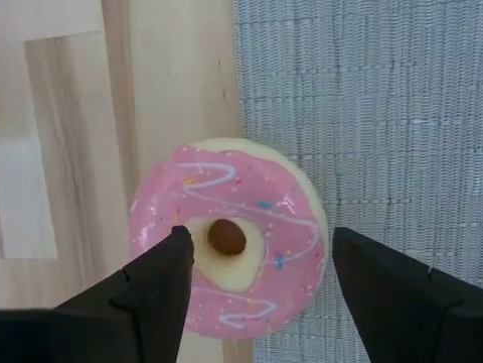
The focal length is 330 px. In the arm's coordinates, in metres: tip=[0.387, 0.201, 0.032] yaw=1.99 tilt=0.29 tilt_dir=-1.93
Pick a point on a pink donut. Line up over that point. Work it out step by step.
Pink donut: pixel (225, 179)
Spot straight below the gripper: (267, 231)
Gap right in the picture ≈ -0.015 m
Gap up in the picture ≈ 0.018 m
Picture right, in the arm's axes = (cos(yaw), sin(yaw)) = (cos(1.99), sin(1.99)) = (-0.407, 0.913)
Picture up, in the arm's axes = (-sin(yaw), cos(yaw)) = (-0.913, -0.407)
Move = gap right × picture right + gap up × picture up = -0.015 × (-0.407, 0.913) + 0.018 × (-0.913, -0.407) = (-0.010, -0.021) m
Goal = tip + move = (0.387, 0.201) + (-0.010, -0.021) = (0.377, 0.180) m
Distance to move = √((-0.010)² + (-0.021)²) = 0.023 m
Already lined up (within 0.02 m)? 0.023 ≥ 0.02, so no
